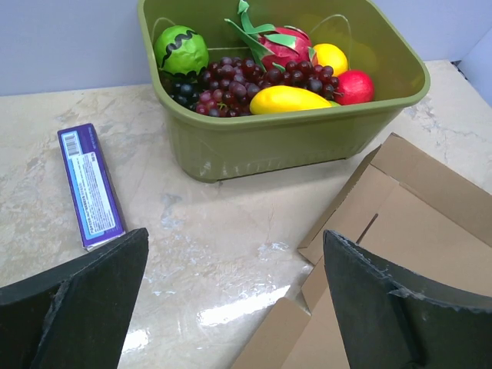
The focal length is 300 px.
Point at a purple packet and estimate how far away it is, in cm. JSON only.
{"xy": [101, 223], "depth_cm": 36.7}
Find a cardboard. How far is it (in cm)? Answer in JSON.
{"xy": [413, 213], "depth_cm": 44.4}
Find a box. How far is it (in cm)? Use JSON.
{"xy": [214, 149], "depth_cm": 36.8}
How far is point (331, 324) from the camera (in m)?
0.390
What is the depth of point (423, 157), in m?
0.438
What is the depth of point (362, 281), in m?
0.097
